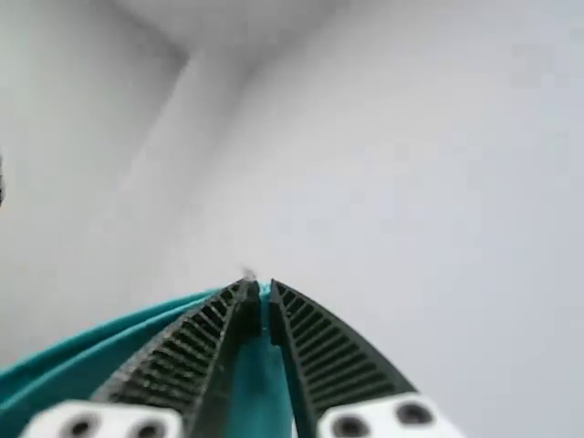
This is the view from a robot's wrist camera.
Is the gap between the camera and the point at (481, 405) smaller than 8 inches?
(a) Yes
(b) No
(b) No
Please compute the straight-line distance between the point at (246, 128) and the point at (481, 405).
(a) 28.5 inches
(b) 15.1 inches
(a) 28.5 inches
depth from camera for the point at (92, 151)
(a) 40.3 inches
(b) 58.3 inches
(a) 40.3 inches
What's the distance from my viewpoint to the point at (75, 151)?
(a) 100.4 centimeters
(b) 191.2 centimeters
(a) 100.4 centimeters
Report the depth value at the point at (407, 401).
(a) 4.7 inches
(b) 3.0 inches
(b) 3.0 inches
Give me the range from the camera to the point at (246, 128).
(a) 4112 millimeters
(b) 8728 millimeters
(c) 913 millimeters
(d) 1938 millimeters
(c) 913 millimeters
